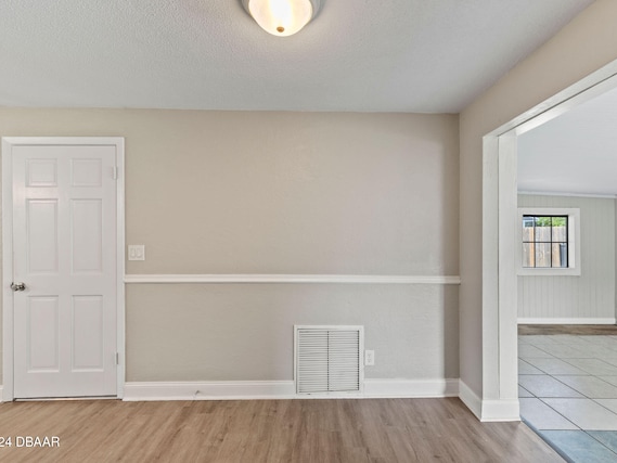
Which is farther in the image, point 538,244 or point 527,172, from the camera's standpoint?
point 538,244

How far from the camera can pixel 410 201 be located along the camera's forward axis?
293 centimetres

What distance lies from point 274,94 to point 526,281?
568cm

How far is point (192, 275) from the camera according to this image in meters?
2.90

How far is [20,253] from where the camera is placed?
2.88 metres

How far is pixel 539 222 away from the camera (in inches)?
243

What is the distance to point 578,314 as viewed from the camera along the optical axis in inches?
236

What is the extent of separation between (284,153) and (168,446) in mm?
2232

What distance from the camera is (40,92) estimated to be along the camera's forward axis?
2.58 metres

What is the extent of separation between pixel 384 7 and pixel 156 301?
103 inches

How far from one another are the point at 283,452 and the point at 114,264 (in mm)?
1934

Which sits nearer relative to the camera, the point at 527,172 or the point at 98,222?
the point at 98,222

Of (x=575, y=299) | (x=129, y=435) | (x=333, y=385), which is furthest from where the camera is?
(x=575, y=299)

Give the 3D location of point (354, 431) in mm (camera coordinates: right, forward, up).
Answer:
(313, 2392, -1367)

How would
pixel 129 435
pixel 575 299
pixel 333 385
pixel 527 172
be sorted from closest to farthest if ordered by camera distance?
pixel 129 435
pixel 333 385
pixel 527 172
pixel 575 299

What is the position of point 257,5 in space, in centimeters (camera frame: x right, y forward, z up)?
(-21, 149, 95)

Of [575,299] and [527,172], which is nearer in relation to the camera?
[527,172]

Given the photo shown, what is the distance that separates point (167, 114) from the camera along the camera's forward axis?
2.91m

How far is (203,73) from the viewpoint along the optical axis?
2.24 metres

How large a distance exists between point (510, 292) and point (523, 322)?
14.0 feet

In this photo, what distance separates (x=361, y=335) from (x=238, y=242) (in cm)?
128

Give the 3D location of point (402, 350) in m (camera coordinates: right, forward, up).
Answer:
(0.79, 2.91, -1.00)

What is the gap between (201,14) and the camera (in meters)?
1.64
